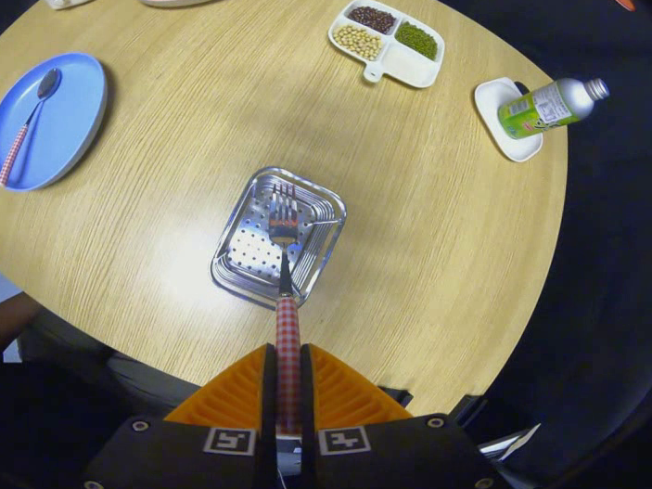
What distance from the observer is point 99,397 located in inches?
14.92

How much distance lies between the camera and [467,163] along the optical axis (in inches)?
13.91

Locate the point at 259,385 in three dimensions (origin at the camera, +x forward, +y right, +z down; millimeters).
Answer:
(107, -25, 65)

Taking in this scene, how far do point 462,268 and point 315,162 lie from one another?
0.760 ft

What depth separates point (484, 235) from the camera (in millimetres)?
363

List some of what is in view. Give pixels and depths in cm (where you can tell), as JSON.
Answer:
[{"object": "metal cutlery holder", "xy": [314, 257]}, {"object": "blue plate", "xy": [72, 128], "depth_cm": 23.9}, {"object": "green-labelled bottle", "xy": [552, 106]}, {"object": "round wooden table", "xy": [208, 128], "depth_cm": 28.8}]

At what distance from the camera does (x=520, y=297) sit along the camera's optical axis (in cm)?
38.7

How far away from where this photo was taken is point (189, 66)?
0.28m

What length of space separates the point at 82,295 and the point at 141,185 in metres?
0.17

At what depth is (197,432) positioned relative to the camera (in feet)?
0.21

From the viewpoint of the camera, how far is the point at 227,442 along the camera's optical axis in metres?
0.06

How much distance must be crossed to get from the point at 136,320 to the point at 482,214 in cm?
44.3

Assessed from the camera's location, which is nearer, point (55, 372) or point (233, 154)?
point (233, 154)

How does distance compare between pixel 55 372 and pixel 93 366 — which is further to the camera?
pixel 93 366

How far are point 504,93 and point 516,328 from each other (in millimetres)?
410

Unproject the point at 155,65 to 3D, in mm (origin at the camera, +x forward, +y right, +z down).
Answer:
(267, -204, -252)

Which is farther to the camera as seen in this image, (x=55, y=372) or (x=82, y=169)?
(x=55, y=372)

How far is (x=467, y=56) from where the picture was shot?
1.144 ft
